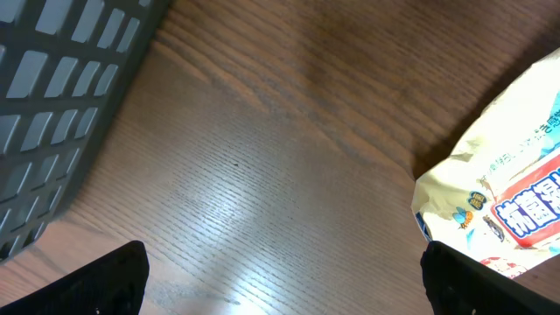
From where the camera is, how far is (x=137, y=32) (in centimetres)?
20.7

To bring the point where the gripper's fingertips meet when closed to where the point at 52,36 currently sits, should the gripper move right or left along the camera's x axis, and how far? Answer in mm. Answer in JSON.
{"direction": "left", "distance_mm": 110}

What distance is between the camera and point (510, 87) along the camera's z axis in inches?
8.44

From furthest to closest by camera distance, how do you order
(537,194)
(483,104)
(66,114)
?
(483,104) > (537,194) > (66,114)

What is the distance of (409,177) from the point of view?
0.253 metres

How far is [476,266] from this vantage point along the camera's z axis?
0.073 m

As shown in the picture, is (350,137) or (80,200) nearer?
(350,137)

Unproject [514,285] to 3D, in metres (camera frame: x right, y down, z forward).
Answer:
(0.053, 0.029, 0.065)

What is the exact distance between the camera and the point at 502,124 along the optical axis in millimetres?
216

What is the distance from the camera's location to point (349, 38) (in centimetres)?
23.8

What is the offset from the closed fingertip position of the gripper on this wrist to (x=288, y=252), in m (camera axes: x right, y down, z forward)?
(0.007, 0.056, 0.177)

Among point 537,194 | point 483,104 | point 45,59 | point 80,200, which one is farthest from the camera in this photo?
point 80,200

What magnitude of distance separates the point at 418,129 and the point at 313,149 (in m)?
0.092

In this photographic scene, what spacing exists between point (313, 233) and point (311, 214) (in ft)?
0.060

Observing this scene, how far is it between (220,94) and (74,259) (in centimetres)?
22.8

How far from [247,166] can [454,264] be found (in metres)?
0.201

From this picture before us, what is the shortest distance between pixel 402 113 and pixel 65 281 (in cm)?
24.6

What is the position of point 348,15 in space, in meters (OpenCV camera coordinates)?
(0.055, -0.119, 0.235)

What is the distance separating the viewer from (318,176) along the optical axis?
259 mm

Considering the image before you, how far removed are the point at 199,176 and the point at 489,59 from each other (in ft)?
0.886

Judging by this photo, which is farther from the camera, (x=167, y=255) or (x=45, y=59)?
(x=167, y=255)

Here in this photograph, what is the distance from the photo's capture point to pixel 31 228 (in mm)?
223

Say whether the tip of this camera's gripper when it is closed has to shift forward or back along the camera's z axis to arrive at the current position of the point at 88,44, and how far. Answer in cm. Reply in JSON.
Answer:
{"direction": "forward", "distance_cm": 6.8}

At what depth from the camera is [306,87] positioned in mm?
247

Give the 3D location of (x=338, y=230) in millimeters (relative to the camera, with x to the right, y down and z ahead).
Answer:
(52, 67, 266)

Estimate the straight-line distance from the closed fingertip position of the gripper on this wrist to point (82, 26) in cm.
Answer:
15.8
